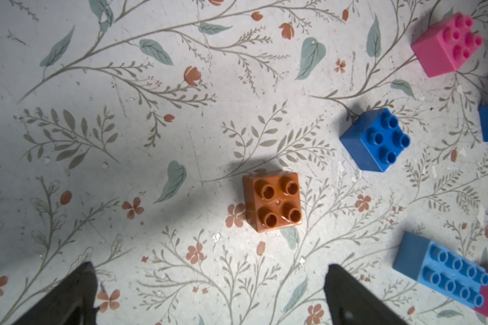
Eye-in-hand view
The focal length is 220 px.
Operator: Work out how far the gripper fingertips are from the blue brick at column 431, row 264. Report lengths in cm. No need to be exact. Answer in JSON.
Robot: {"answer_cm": 18}
Operator: Fingertips to the pink brick at column 449, row 43, what's the distance in cm? No need to be exact. Answer in JSON.
Robot: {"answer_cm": 23}
Operator: Determine the left-right offset of the orange brick at column 271, row 189 from the fingertips. Report lengths in cm. No need to be exact. Answer in JSON. Count right as positive.
Robot: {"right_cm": 3}
Operator: Distance the end effector must still advance to draw level with the orange brick at column 271, row 189 in cm? No need to be exact. Answer in JSON.
Robot: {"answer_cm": 5}
